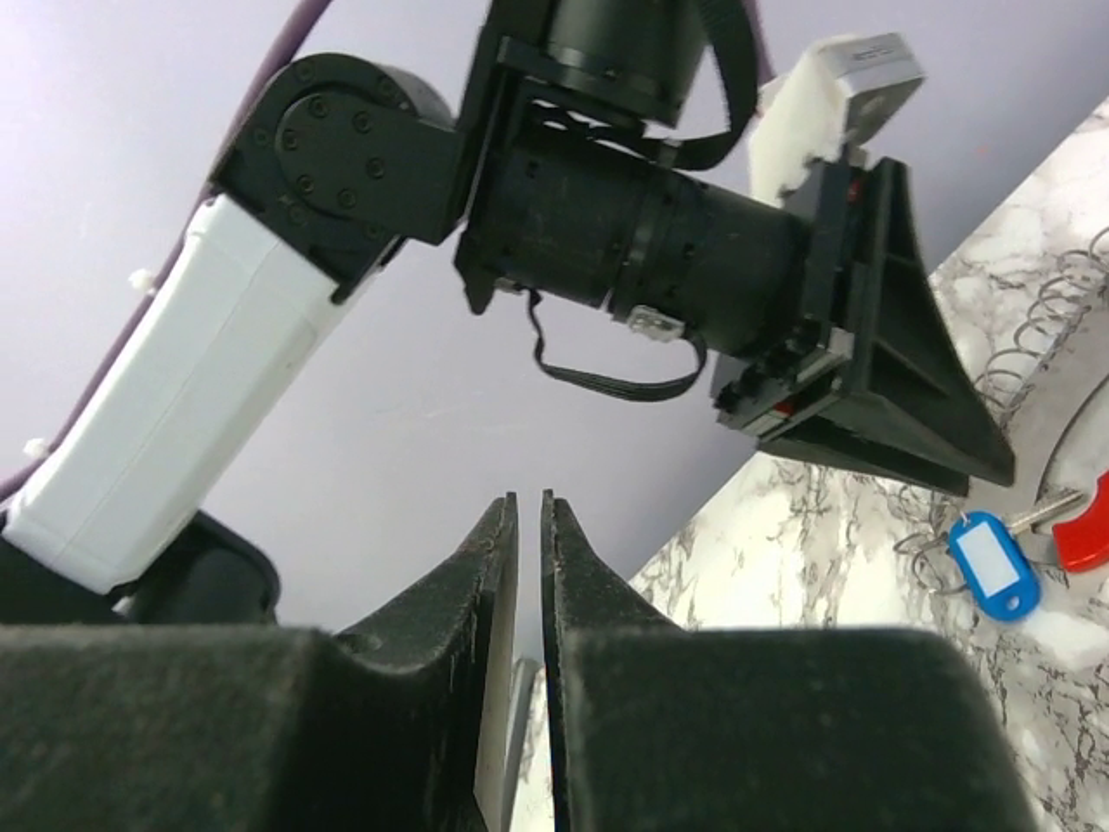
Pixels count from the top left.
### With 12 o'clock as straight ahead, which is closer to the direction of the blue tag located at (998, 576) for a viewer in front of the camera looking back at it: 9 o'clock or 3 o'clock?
9 o'clock

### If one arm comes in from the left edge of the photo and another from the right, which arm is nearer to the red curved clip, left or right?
right

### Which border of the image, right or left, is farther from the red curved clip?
left

